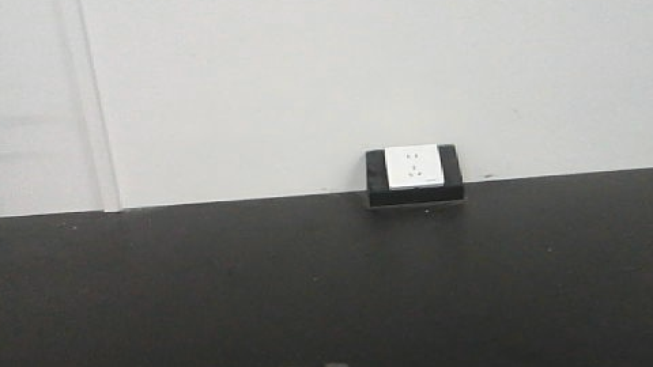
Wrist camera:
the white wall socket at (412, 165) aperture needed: 85 mm
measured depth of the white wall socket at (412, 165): 1057 mm
